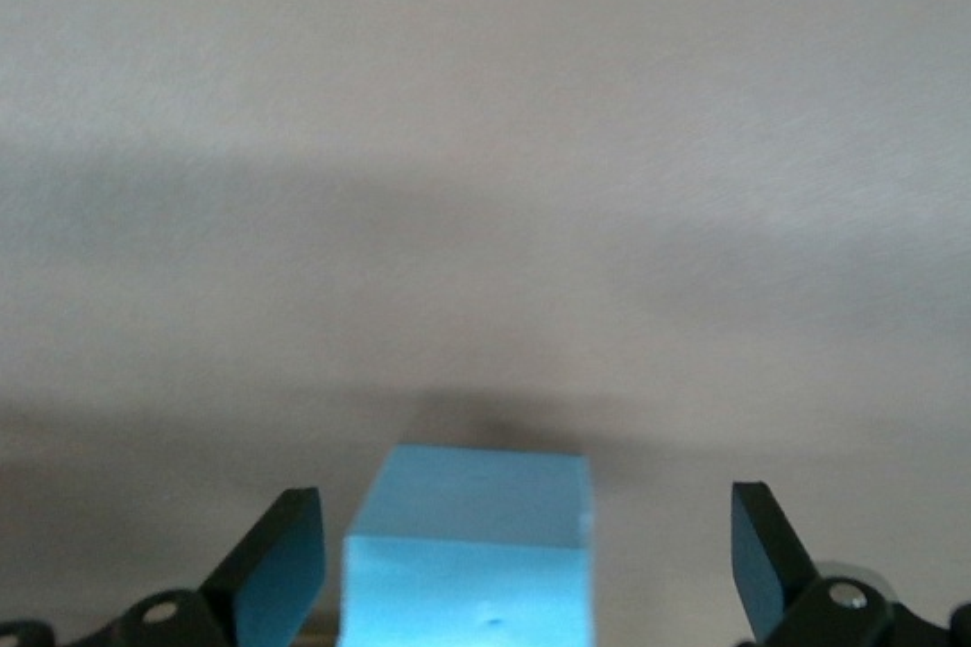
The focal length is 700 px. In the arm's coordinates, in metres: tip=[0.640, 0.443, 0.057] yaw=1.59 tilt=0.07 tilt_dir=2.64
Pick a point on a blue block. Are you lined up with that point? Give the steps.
Blue block: at (468, 560)
Going straight down, the gripper lands at: (532, 422)
Gap right in the picture ≈ -0.013 m
Gap up in the picture ≈ -0.011 m
Picture right, in the arm's axes = (cos(yaw), sin(yaw)) = (cos(1.59), sin(1.59)) = (-0.019, 1.000)
Picture up, in the arm's axes = (-sin(yaw), cos(yaw)) = (-1.000, -0.019)
Move = gap right * picture right + gap up * picture up = -0.013 * (-0.019, 1.000) + (-0.011) * (-1.000, -0.019) = (0.011, -0.013) m
Goal = tip + move = (0.640, 0.443) + (0.011, -0.013) = (0.651, 0.430) m
Distance to move = sqrt(0.011^2 + (-0.013)^2) = 0.017 m
Lined up (within 0.02 m)? 0.017 < 0.02, so yes
